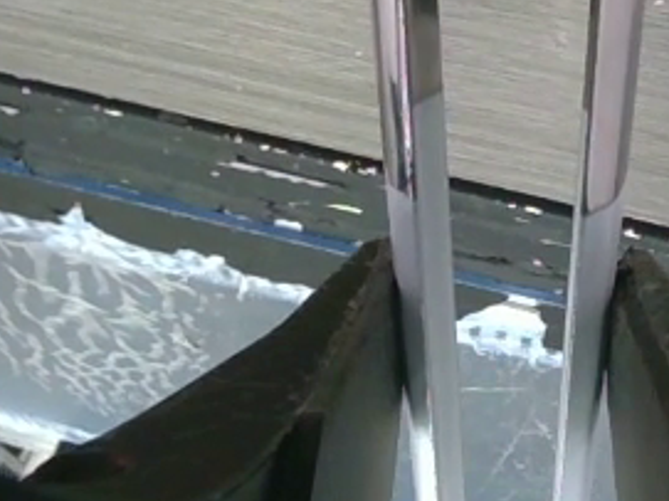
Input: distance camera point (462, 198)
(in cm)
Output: Around 36.4 cm.
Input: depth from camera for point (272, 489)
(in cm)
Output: Around 7.0 cm.
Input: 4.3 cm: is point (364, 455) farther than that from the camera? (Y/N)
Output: Y.
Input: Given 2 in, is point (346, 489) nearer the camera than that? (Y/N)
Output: N.
